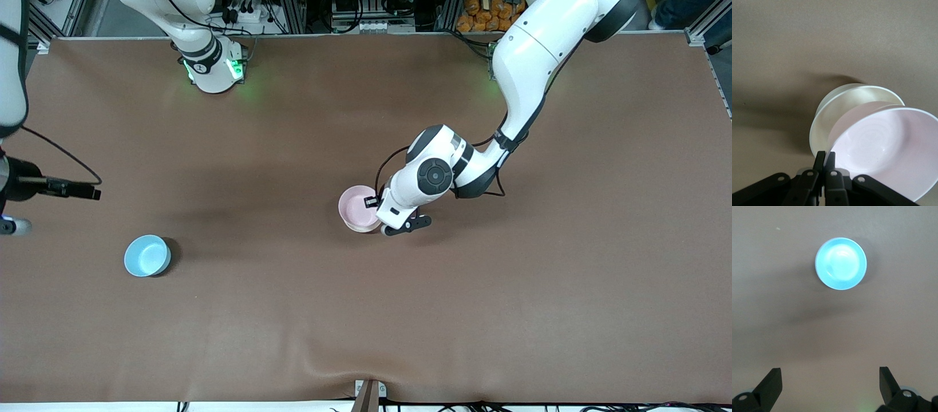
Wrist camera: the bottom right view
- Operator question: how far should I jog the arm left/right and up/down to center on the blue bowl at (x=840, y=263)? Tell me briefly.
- Move 11 mm right and 147 mm up to align with the blue bowl at (x=840, y=263).
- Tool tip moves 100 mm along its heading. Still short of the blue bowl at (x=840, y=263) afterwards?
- yep
